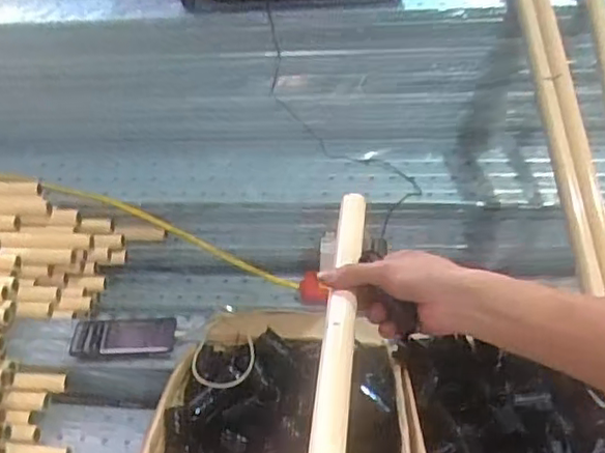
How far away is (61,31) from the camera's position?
1.10m

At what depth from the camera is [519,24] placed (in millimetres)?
1169

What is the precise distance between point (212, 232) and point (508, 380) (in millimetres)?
557

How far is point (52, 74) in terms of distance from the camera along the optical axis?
1.15 metres

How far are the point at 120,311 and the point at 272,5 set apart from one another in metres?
0.59

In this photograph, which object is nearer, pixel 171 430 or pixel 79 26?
pixel 171 430

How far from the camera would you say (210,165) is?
3.942ft

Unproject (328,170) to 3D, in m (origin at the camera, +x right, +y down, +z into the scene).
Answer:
(0.045, -0.097, 1.177)

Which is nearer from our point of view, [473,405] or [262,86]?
[473,405]

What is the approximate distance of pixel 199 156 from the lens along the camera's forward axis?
121.3cm

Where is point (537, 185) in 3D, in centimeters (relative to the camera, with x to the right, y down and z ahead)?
(39.6, -6.8, 115.5)

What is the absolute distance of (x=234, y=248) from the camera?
3.894 feet

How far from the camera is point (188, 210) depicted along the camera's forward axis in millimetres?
1145

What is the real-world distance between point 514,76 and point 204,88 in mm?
540

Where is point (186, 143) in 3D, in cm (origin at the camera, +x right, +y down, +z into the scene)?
(-21.5, -15.2, 121.9)

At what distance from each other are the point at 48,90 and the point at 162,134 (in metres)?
0.21

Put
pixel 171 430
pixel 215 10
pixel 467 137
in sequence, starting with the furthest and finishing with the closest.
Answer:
pixel 467 137
pixel 215 10
pixel 171 430

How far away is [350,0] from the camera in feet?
3.57

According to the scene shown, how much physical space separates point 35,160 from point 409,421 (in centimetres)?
81.9

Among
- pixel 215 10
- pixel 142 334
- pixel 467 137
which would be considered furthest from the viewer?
pixel 467 137

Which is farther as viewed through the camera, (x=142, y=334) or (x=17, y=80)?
(x=17, y=80)

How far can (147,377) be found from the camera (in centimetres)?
99.8

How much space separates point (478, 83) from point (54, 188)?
29.91 inches
